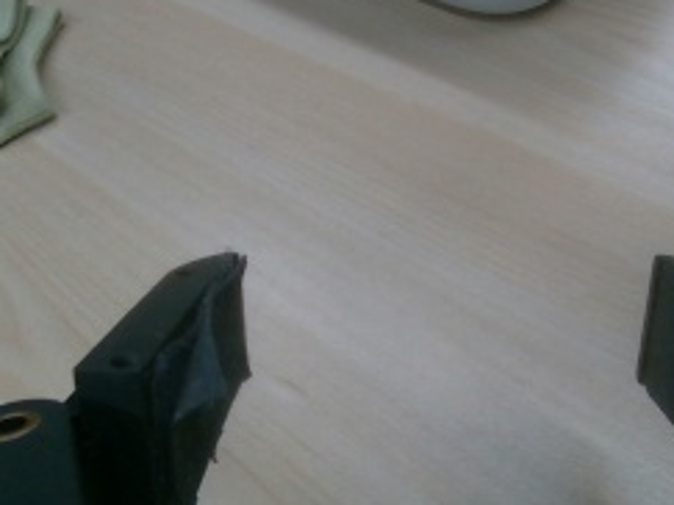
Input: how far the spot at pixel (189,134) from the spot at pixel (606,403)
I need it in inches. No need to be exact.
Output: About 6 inches.
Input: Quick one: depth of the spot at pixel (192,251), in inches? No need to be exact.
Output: Roughly 7 inches.
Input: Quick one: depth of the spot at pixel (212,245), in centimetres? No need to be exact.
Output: 18 centimetres.
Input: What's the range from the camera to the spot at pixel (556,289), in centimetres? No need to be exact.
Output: Roughly 15 centimetres.
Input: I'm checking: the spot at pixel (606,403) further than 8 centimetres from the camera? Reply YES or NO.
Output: YES
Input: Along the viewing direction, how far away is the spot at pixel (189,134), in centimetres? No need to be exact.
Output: Roughly 21 centimetres from the viewpoint.
